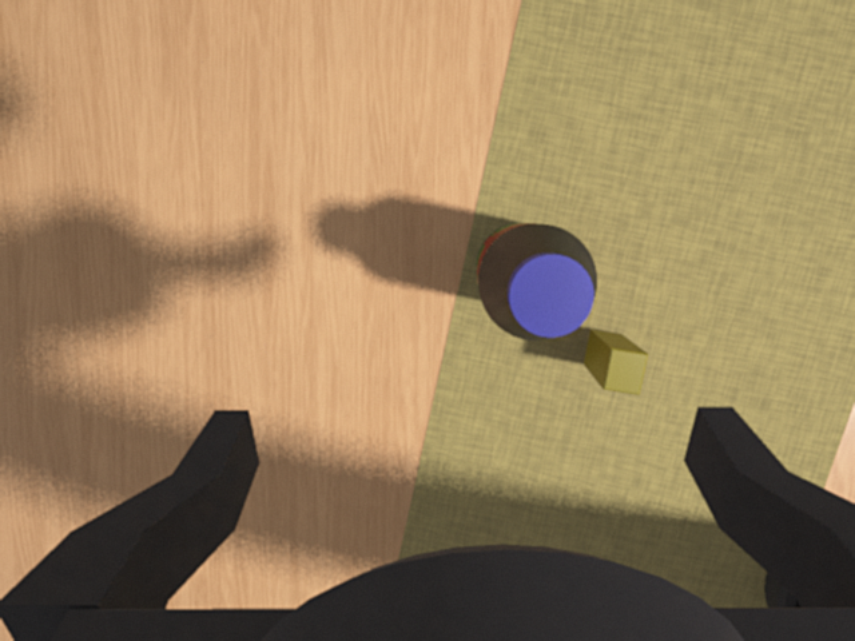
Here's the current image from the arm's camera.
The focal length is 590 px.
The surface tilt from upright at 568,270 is 90 deg.
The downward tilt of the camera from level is 80 deg.
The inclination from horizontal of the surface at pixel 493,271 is 67 deg.
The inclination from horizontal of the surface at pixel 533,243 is 67 deg.
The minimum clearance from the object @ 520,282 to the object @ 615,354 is 33 millimeters.
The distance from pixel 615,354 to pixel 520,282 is 120 millimeters.
